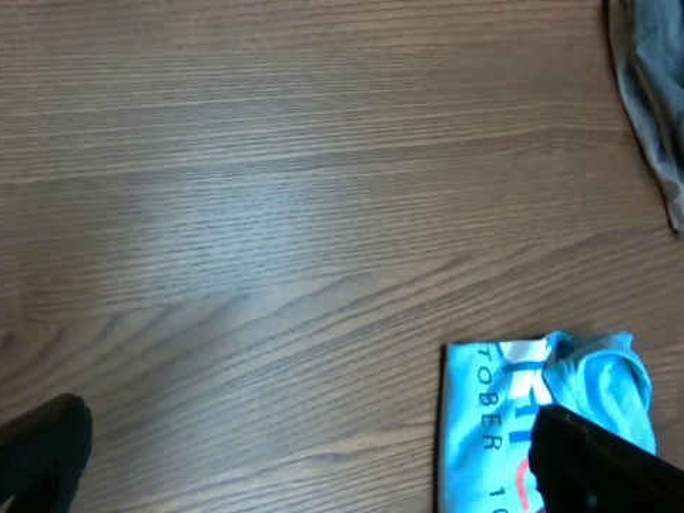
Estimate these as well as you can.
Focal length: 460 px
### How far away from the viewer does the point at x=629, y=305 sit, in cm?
About 46.0 cm.

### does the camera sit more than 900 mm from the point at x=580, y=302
No

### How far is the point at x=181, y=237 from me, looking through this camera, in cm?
I'd estimate 30.6 cm.

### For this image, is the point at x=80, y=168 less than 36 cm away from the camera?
Yes

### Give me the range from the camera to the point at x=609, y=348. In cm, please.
Roughly 36.7 cm.

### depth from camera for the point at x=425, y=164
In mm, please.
It's about 380 mm away.

